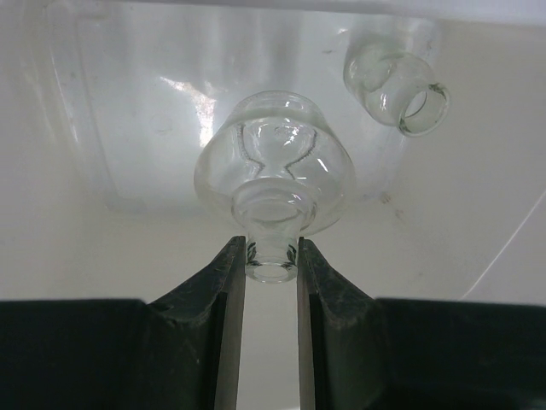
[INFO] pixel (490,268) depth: 231 millimeters
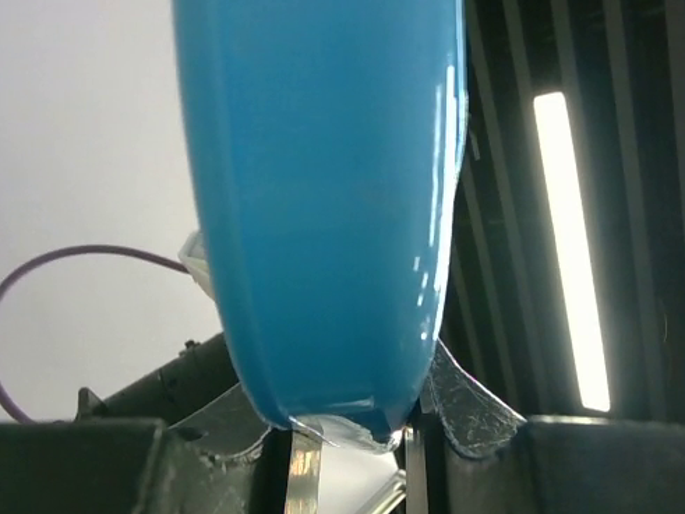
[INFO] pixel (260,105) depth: 62 millimeters
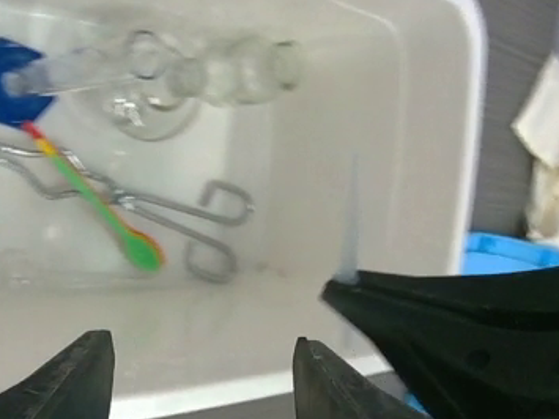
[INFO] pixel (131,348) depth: 455 millimeters
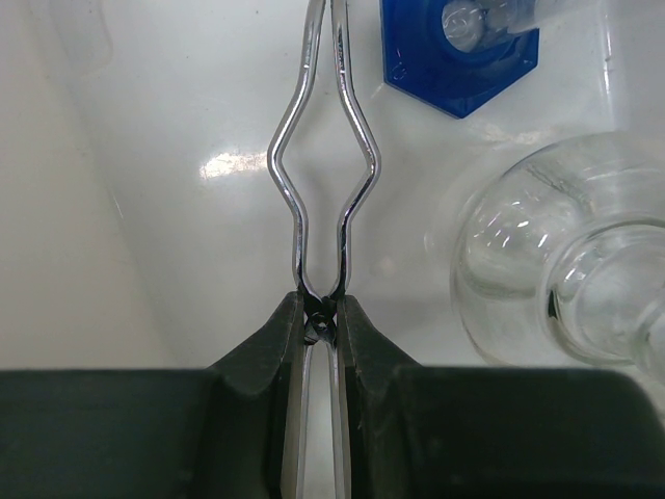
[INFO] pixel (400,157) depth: 148 millimeters
